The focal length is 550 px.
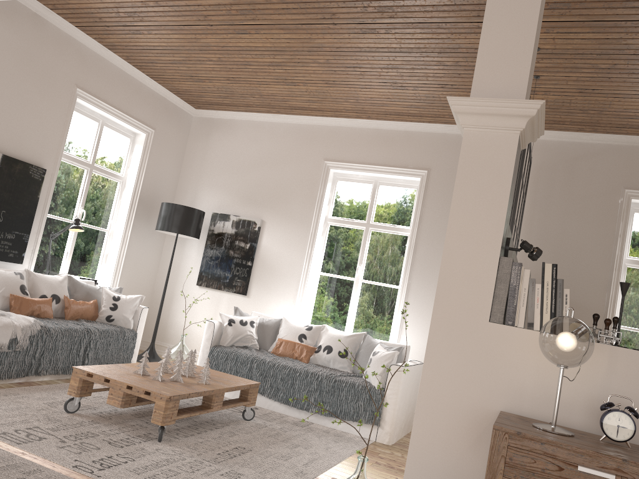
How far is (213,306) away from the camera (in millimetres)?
6560

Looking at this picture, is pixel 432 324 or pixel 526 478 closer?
pixel 526 478

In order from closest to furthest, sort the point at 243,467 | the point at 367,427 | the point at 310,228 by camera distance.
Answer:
the point at 243,467
the point at 367,427
the point at 310,228

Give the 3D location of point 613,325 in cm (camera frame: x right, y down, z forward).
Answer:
(115, 34, 216)

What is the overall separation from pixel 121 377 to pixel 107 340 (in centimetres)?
142

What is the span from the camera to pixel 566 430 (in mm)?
1897

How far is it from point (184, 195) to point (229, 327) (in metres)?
2.36

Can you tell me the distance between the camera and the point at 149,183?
6560 mm

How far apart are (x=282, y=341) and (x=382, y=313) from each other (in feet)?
4.23

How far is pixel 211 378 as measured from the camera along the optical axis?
4.11 m

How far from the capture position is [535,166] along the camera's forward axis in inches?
217

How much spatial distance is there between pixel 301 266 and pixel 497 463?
4.56m

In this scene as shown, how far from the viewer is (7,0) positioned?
4640 millimetres

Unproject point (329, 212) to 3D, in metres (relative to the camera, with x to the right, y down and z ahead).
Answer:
(0.12, -0.31, 6.42)

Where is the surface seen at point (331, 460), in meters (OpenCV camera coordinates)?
(0.08, 1.47, 3.68)

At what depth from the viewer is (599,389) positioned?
6.74ft

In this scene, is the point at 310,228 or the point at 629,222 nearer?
the point at 629,222

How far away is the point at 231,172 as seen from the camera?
22.3ft

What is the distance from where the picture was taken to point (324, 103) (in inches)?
234

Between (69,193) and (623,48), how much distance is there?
515 cm

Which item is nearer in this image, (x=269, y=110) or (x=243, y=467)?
(x=243, y=467)

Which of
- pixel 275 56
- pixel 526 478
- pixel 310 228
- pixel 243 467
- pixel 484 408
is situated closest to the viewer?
pixel 526 478

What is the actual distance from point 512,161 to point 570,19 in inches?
71.5
